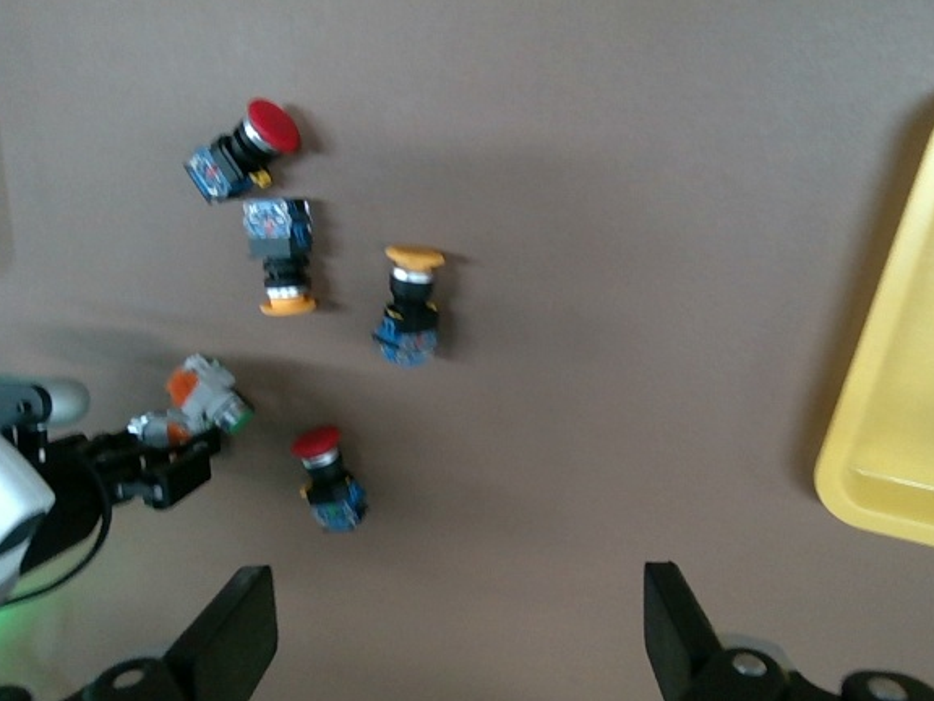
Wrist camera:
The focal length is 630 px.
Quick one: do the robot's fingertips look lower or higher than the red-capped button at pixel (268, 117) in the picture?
lower
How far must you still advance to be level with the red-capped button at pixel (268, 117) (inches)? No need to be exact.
10
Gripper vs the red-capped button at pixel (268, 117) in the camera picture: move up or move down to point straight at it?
up
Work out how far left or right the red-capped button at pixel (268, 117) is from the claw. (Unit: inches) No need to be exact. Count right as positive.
-5
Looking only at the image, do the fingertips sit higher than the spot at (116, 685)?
yes
